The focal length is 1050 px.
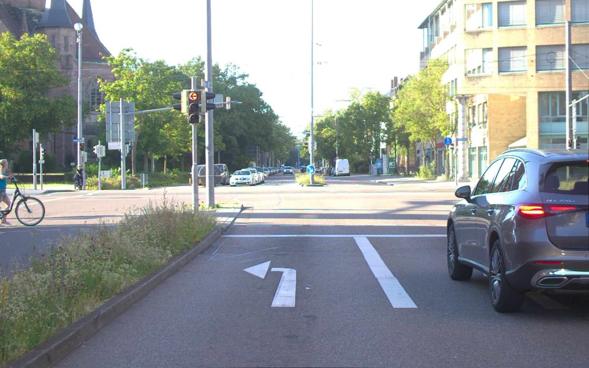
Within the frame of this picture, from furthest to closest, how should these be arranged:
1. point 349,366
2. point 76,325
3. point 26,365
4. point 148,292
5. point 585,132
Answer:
point 585,132 → point 148,292 → point 76,325 → point 349,366 → point 26,365

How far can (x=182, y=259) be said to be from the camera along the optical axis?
14.8m

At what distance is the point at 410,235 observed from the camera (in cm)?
2105

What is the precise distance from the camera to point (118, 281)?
11021 mm

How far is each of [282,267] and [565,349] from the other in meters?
6.67

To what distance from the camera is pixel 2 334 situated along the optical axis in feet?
23.9

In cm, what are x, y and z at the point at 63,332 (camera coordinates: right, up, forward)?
(-182, -120, 836)

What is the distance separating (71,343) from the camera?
26.5 feet

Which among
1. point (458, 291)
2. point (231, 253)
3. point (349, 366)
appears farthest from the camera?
point (231, 253)

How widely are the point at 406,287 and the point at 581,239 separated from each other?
3505 mm

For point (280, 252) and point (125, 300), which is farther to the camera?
point (280, 252)

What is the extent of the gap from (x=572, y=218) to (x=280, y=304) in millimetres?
3187

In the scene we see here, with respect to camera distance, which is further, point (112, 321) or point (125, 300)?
point (125, 300)

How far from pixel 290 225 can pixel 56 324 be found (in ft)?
49.4

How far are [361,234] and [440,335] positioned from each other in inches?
472

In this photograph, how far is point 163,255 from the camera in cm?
1301

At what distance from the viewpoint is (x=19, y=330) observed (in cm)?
783

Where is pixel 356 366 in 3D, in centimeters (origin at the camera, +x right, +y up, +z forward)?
(48, -139, 792)

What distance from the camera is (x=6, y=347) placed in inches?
294

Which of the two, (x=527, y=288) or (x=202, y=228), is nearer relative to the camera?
(x=527, y=288)

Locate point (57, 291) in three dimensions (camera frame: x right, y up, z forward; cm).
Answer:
(-206, -97, 922)

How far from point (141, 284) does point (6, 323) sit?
13.2ft

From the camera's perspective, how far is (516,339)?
9104 mm
